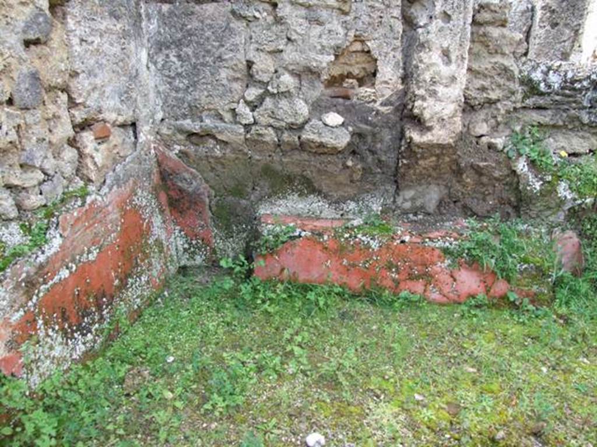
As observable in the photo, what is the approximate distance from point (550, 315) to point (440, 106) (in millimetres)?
1209

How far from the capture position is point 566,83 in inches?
99.9

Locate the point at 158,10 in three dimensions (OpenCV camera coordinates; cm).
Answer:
(-72, -111, 245)

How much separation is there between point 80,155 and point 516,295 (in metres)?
2.23

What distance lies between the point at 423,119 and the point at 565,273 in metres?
1.12

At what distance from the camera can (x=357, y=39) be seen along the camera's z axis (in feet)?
8.03

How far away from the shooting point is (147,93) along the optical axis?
2504 mm

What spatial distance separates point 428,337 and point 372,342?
280mm

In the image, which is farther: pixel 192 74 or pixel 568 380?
pixel 192 74

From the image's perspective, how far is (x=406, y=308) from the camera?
246 cm

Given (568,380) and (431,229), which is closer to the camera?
(568,380)

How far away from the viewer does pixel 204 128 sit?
259 cm

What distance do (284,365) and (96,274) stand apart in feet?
3.00

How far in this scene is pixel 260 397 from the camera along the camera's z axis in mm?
1863

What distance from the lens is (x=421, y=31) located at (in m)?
2.39

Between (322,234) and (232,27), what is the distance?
1.17m

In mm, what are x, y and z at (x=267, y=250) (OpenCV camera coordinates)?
(-163, 144, 2518)

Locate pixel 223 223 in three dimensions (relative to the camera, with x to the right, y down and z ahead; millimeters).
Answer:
(-438, 2, 2740)

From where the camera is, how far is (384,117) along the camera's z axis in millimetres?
2570

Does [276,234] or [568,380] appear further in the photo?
[276,234]

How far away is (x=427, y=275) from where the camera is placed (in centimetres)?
250
